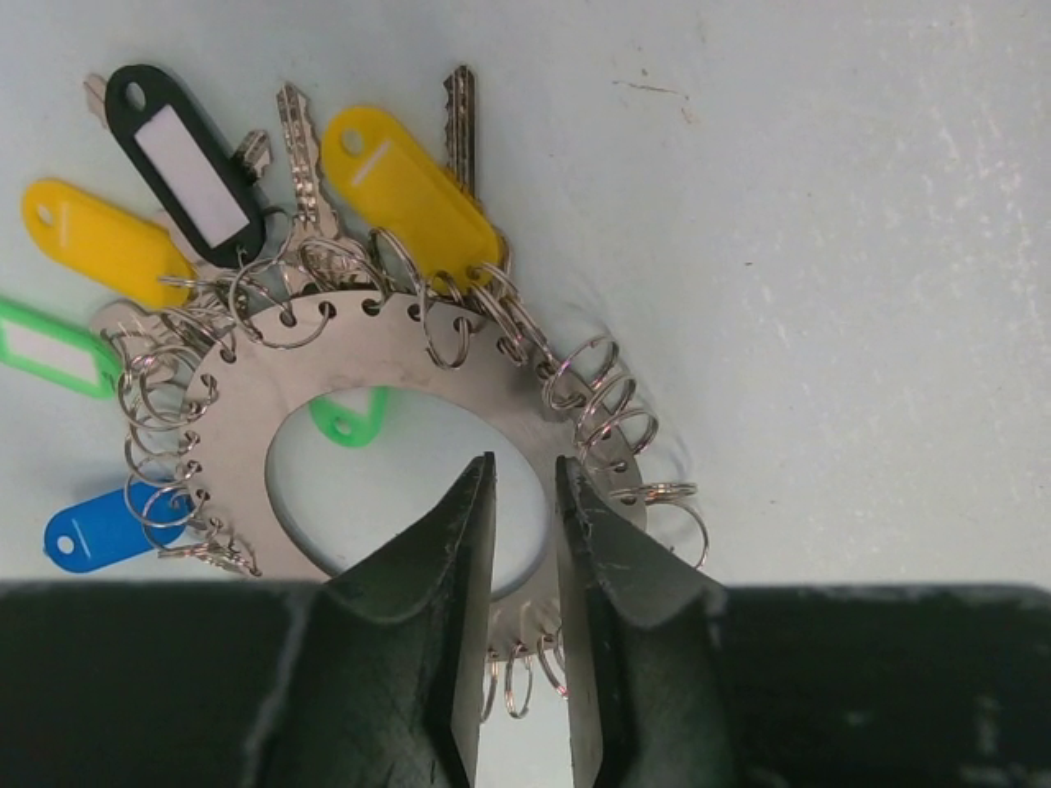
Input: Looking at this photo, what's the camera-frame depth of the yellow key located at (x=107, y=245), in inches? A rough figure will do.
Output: 6 inches.
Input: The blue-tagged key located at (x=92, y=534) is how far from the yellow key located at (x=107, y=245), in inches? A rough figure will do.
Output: 4 inches.
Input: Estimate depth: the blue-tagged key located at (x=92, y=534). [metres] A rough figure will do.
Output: 0.21 metres.
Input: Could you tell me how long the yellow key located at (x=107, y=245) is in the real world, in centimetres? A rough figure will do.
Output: 4 centimetres.
